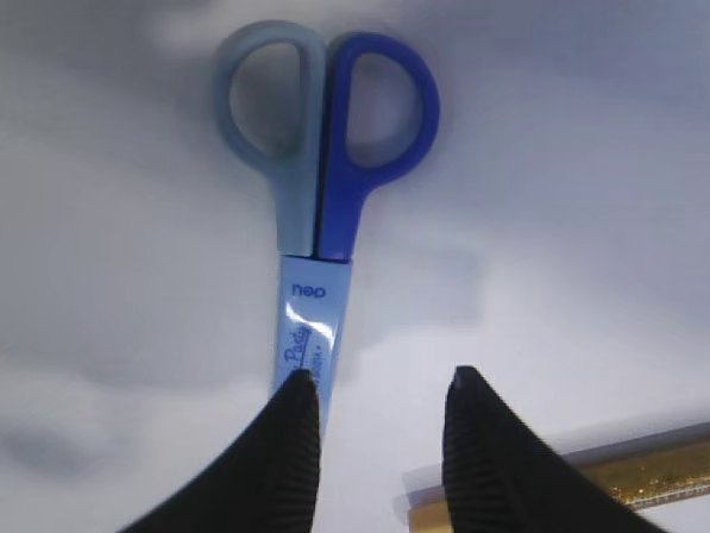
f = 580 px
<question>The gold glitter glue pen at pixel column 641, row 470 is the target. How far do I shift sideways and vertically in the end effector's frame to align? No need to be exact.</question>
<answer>right by 74 millimetres, down by 48 millimetres</answer>
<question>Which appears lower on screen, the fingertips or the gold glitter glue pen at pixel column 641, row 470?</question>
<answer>the gold glitter glue pen at pixel column 641, row 470</answer>
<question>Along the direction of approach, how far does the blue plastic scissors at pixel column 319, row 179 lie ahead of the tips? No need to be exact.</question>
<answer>41 millimetres</answer>
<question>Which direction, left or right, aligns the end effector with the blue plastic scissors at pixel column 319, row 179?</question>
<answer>left</answer>
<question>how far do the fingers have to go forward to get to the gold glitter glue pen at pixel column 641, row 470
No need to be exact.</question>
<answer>24 millimetres</answer>
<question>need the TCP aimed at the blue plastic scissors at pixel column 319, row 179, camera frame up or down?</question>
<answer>up</answer>
